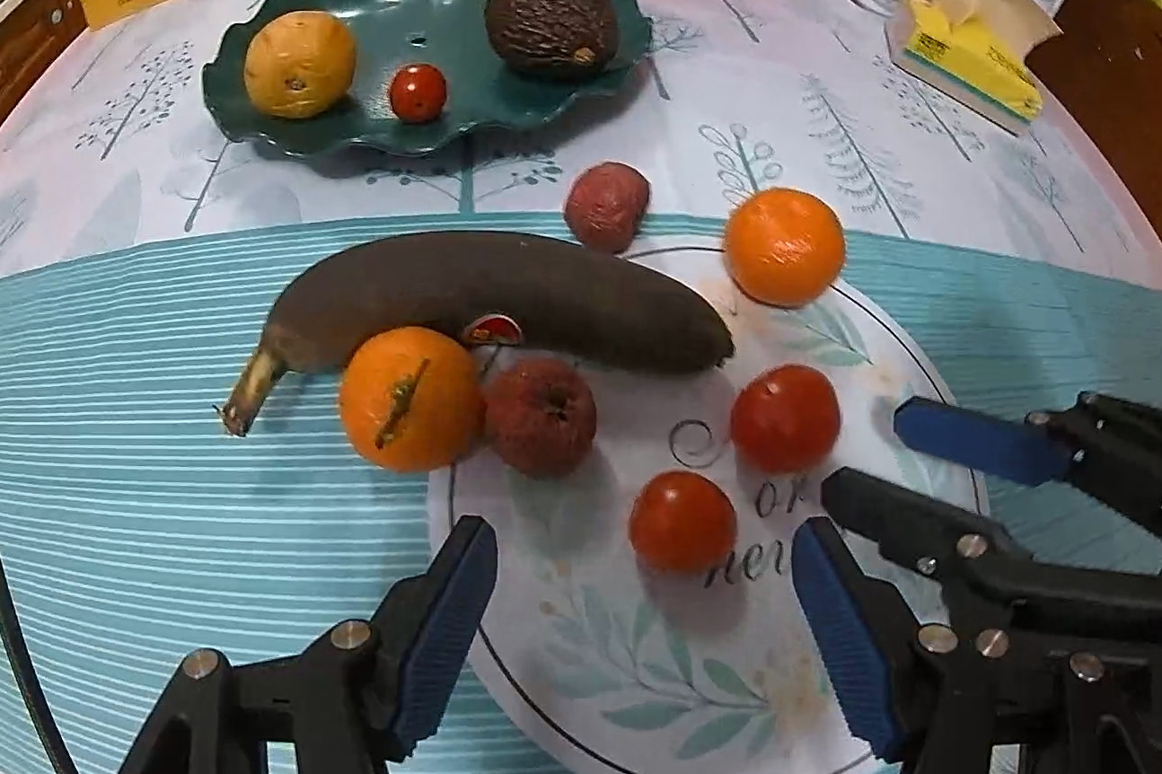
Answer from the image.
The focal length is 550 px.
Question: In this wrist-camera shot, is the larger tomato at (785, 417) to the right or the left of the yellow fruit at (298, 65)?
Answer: Right

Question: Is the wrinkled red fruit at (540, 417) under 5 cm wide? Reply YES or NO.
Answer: YES

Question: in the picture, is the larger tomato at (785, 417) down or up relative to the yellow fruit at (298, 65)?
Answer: Down

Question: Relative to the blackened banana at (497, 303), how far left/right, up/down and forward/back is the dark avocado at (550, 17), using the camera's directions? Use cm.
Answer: Right: 0.2 cm, up: 13.4 cm, forward: 4.6 cm

